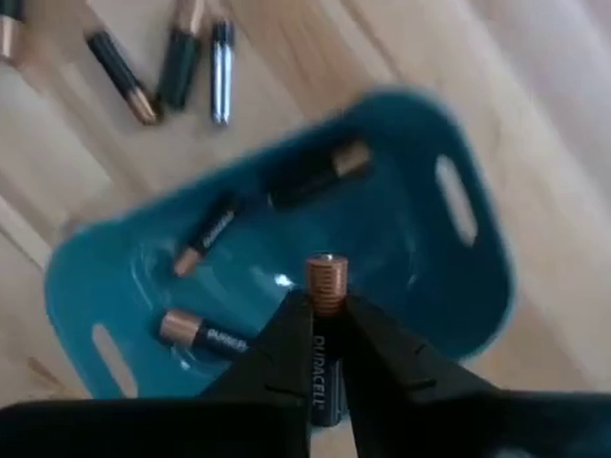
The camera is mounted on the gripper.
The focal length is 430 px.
What side-to-side motion aligns the claw with the copper-topped battery @ (324, 305)? Tell me briefly. About 0.2cm left.
the depth at the copper-topped battery @ (324, 305)? Tell me briefly. Estimated at 9.7cm.
